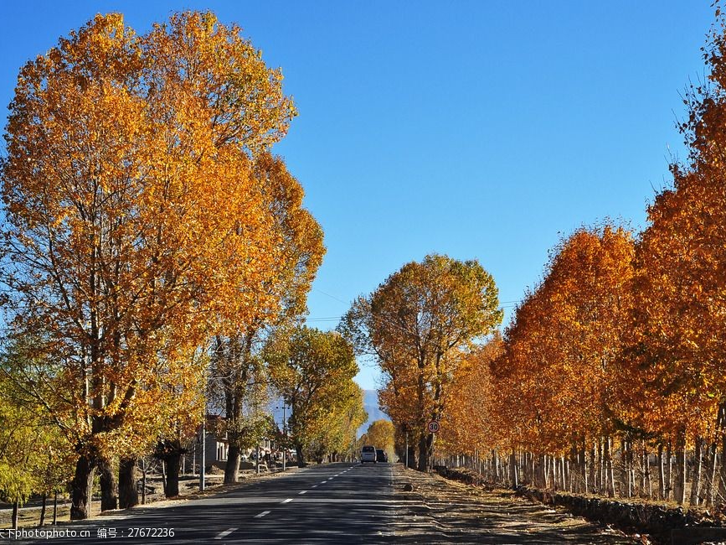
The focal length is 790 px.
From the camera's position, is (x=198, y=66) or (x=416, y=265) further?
(x=416, y=265)

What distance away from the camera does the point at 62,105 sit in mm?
21961

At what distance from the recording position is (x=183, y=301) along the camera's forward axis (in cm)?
2145

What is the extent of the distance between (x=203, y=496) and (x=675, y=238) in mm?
18719

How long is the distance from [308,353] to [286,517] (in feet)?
179

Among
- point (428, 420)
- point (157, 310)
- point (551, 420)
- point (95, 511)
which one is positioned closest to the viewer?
point (157, 310)

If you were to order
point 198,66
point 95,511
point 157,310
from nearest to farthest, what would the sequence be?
1. point 157,310
2. point 198,66
3. point 95,511

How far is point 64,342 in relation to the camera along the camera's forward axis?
21.4m

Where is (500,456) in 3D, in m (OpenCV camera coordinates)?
(10.20, 13.65, 58.73)

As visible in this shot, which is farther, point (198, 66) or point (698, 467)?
point (198, 66)

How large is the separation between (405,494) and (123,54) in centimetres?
1855

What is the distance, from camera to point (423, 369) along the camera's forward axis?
5694 cm

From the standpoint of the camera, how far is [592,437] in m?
29.8

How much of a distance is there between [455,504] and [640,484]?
796cm

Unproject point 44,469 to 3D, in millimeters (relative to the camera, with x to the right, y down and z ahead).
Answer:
(-18392, 11357, 46408)

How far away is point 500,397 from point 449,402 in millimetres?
19557

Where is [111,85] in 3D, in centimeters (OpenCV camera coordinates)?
(-726, -541, 2316)

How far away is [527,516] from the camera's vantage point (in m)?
23.7

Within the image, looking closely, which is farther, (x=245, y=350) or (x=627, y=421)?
(x=245, y=350)

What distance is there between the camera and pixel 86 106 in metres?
21.4

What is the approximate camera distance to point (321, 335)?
241ft

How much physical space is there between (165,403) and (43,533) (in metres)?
7.42

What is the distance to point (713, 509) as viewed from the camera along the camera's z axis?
688 inches
